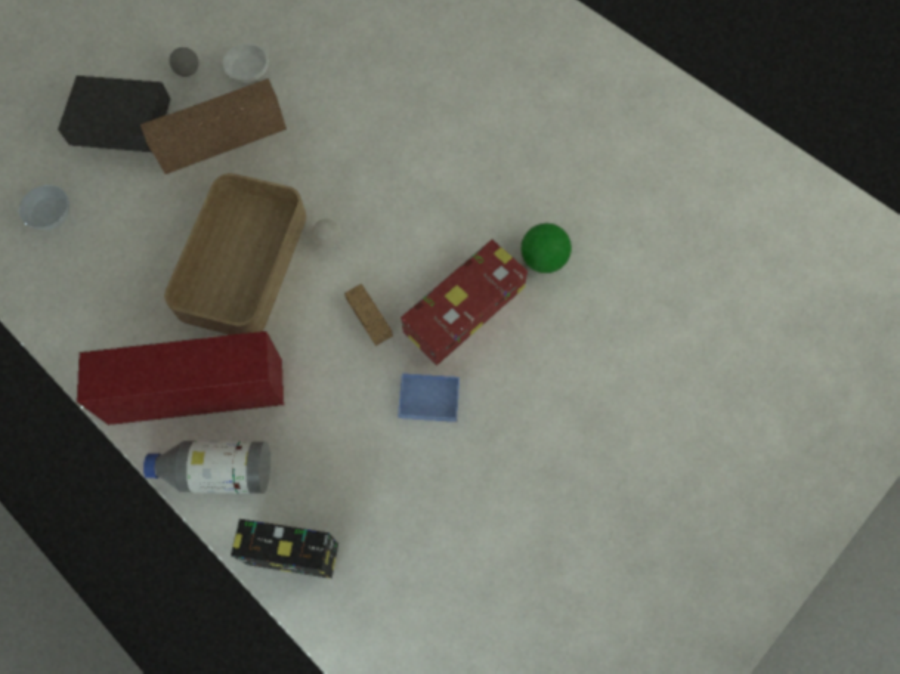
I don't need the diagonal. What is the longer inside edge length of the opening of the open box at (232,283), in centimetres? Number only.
20.3
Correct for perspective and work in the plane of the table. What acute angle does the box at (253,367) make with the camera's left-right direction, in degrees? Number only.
7
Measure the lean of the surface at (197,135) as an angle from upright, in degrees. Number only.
1
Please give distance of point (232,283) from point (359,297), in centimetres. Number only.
17.8
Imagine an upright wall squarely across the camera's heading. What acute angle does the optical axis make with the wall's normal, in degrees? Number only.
68
